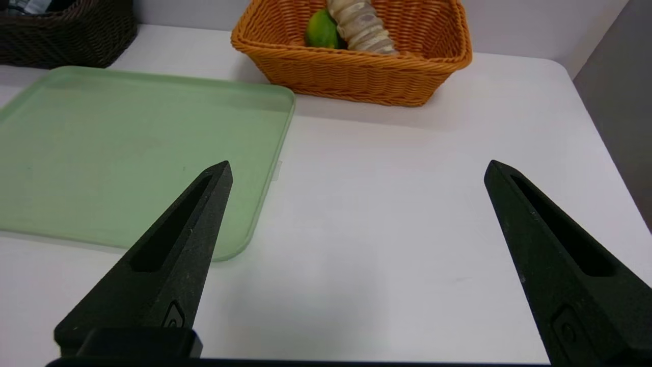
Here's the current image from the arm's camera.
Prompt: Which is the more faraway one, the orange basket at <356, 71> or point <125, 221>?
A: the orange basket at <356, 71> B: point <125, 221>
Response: A

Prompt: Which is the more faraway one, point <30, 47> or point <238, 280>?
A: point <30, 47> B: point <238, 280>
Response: A

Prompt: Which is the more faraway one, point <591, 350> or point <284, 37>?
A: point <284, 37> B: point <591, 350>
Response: A

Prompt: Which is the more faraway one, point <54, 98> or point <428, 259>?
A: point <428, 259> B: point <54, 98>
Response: B

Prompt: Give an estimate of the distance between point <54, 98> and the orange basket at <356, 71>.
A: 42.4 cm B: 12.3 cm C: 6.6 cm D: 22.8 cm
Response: A

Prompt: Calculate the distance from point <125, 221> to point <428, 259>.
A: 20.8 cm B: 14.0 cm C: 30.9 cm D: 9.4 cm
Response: C

